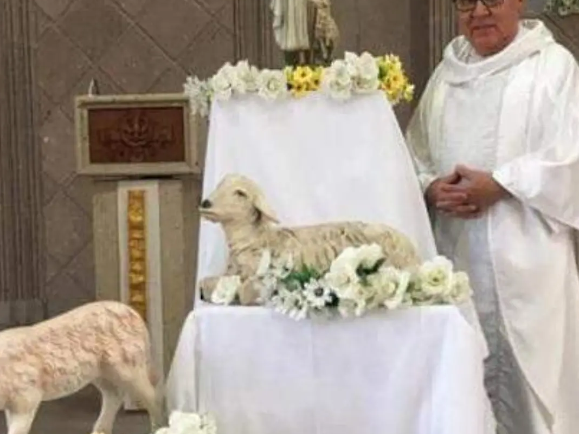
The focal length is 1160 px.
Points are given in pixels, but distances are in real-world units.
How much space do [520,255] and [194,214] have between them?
1.60m

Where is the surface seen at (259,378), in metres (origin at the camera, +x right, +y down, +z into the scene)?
(-0.07, 0.39, 2.77)

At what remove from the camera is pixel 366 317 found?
2694 millimetres

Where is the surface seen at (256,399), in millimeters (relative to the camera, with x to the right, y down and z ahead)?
(-78, 437, 2776)

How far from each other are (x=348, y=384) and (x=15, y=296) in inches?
165

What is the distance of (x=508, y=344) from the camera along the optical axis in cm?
328

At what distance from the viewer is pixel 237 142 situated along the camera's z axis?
120 inches

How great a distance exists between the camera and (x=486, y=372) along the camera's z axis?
3.36 meters

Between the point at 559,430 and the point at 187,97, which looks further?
the point at 187,97

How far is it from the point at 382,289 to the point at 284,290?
227mm

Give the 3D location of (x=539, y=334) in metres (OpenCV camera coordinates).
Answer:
(0.70, 0.33, 3.23)

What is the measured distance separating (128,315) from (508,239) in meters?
1.13

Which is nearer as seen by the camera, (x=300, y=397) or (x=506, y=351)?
(x=300, y=397)

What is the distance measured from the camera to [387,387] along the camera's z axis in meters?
2.71

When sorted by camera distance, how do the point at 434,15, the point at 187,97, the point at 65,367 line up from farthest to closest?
the point at 434,15, the point at 187,97, the point at 65,367

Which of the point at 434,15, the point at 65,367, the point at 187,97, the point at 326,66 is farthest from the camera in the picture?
the point at 434,15

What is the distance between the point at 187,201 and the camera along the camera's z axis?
443cm

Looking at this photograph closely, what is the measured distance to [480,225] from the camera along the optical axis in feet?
10.8

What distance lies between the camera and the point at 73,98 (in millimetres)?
6431

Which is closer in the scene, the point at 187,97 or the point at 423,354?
the point at 423,354

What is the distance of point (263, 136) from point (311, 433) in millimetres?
792

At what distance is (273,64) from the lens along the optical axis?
20.2ft

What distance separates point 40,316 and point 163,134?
2528 millimetres
